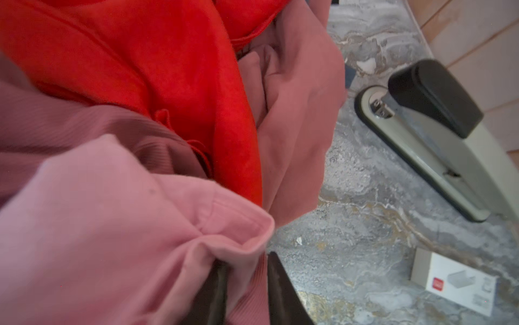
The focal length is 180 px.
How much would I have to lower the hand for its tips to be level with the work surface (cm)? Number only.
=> 8.2
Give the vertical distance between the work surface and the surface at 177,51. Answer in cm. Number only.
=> 8.1
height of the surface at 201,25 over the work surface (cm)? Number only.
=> 9.1
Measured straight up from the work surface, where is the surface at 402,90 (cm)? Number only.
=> 4.7
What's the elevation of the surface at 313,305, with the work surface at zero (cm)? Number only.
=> 0.0
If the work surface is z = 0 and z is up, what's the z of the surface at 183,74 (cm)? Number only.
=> 7.6
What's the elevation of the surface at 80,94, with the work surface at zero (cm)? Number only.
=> 9.1
